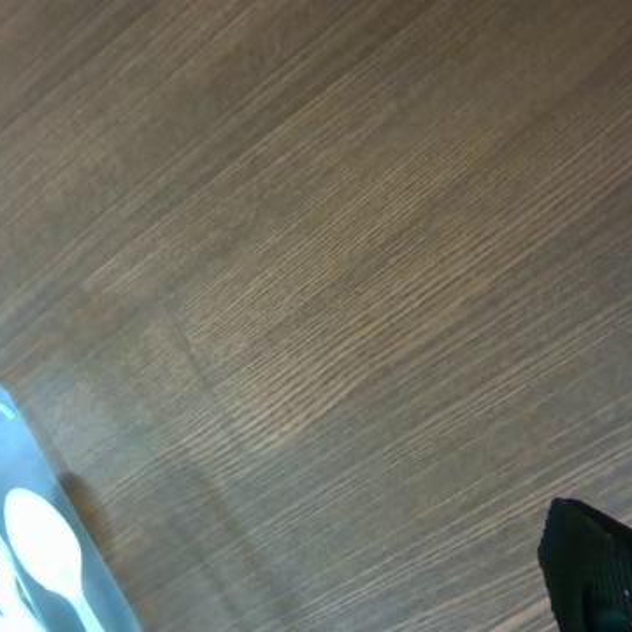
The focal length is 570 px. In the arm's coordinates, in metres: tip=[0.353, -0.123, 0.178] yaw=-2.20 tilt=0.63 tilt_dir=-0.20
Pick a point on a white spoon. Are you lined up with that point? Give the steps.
White spoon: pixel (43, 536)
Going straight down, the gripper lands at: (382, 439)
Gap right in the picture: about -0.183 m
Gap up in the picture: about -0.056 m
Picture right, in the arm's axes = (cos(yaw), sin(yaw)) = (cos(-2.20), sin(-2.20)) = (-0.589, -0.808)
Picture up, in the arm's axes = (-sin(yaw), cos(yaw)) = (0.808, -0.589)
Move = gap right * picture right + gap up * picture up = -0.183 * (-0.589, -0.808) + (-0.056) * (0.808, -0.589) = (0.063, 0.181) m
New position = tip + move = (0.353, -0.123) + (0.063, 0.181) = (0.416, 0.058) m
Length of the move = sqrt(0.063^2 + 0.181^2) = 0.192 m
Lined up (within 0.02 m)? 0.192 >= 0.02, so no
